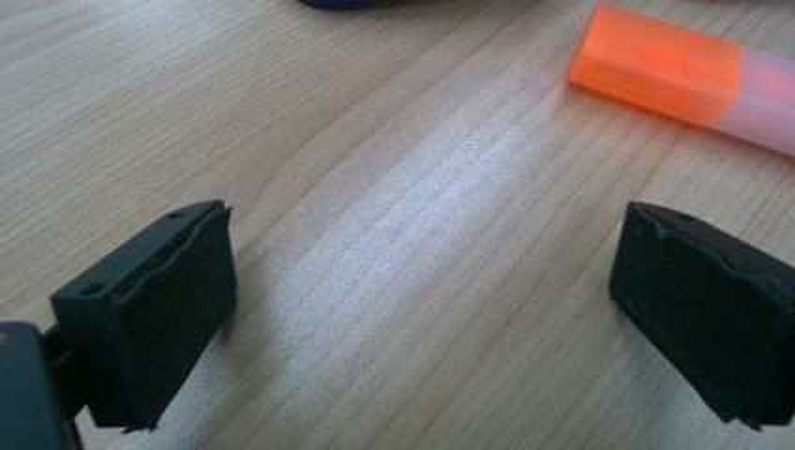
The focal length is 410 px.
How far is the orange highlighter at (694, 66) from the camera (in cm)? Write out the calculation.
Real size ≈ 2.3 cm
Endpoints: (679, 118), (705, 34)
Apparent size = √((705 − 679)² + (118 − 34)²) = 88 px
Distance = focal length × real size / apparent size = 410 × 2.3 / 88 = 10.7 cm
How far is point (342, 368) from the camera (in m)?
0.091
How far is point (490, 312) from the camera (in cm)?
9.6
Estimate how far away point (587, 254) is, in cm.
10.2
